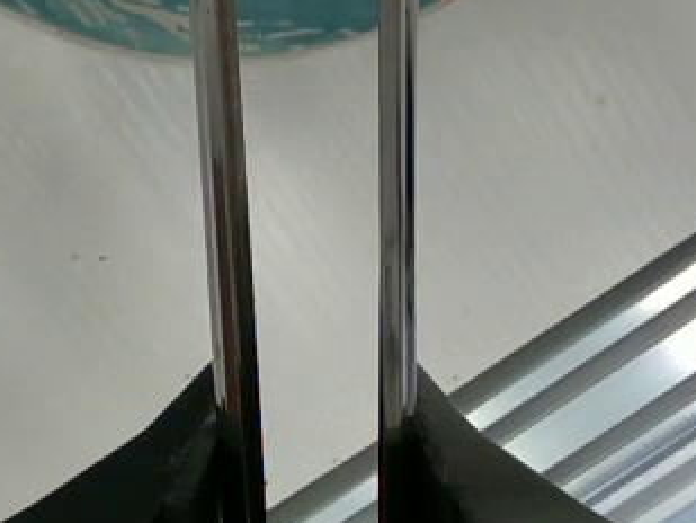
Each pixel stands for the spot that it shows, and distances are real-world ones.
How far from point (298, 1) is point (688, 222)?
0.492 ft

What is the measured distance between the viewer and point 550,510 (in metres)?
0.09

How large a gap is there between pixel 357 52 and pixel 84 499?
0.592 feet

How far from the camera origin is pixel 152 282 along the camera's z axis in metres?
0.26

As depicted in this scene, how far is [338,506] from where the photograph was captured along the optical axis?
0.30m

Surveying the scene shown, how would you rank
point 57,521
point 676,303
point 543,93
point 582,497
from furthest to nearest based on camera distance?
point 582,497 → point 676,303 → point 543,93 → point 57,521

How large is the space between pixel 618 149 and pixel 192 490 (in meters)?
0.22

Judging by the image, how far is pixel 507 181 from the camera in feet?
0.88

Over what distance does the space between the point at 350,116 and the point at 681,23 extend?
102 mm

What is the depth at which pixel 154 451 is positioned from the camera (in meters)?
0.10

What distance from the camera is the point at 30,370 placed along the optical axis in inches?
10.27

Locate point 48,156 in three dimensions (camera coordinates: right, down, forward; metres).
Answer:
(-0.083, -0.029, 0.239)

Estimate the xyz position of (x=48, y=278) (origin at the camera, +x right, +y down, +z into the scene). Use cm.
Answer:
(-8.7, 0.5, 25.2)

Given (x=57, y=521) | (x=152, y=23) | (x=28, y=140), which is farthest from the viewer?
(x=28, y=140)

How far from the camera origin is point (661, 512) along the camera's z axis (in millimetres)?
329

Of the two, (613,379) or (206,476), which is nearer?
(206,476)

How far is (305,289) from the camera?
269 millimetres

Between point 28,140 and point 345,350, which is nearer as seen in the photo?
point 28,140

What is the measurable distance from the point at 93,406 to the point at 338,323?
0.08m

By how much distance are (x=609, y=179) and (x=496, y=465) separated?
19.5 cm

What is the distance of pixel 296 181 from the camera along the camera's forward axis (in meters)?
0.26

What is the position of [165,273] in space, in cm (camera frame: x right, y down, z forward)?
(-5.4, 0.4, 25.8)
